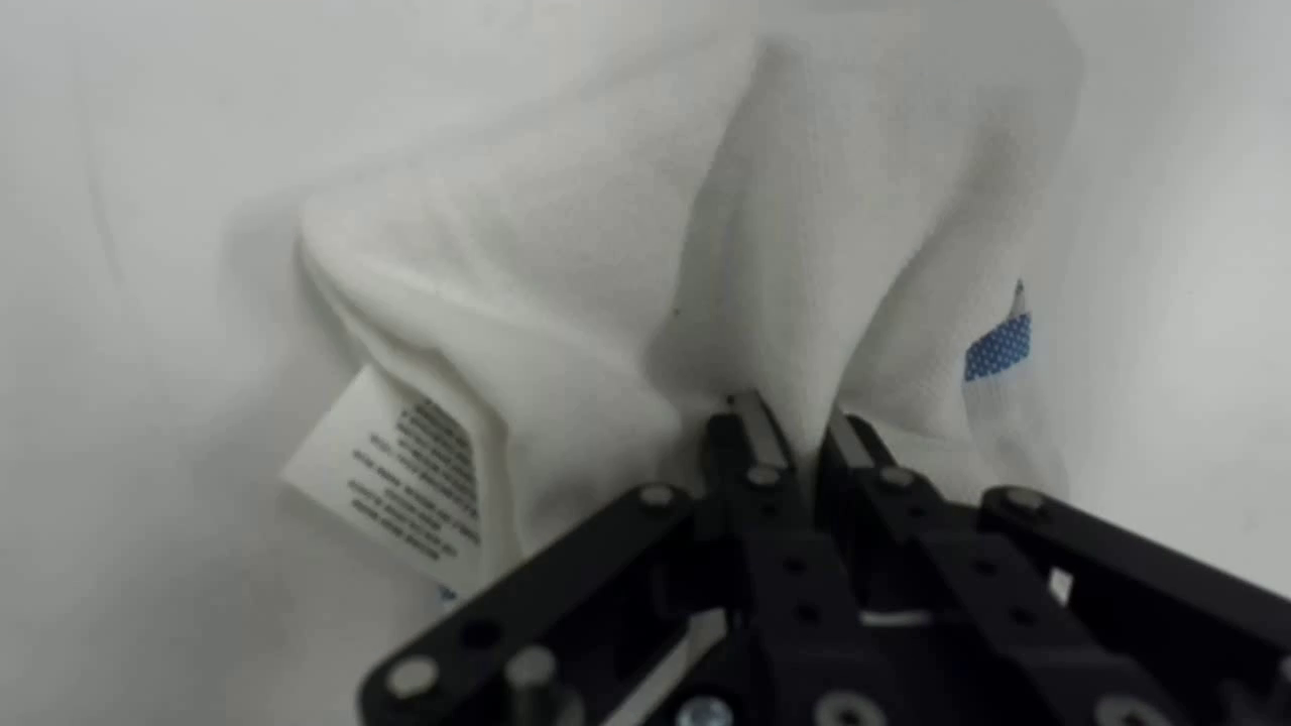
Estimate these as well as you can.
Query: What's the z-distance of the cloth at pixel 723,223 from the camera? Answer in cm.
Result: Maybe 15.6 cm.
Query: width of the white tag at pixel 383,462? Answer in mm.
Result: Around 40 mm across.
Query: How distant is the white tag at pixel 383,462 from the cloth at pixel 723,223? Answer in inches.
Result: That's roughly 3.6 in.
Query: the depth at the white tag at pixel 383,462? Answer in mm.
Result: 164 mm or so.
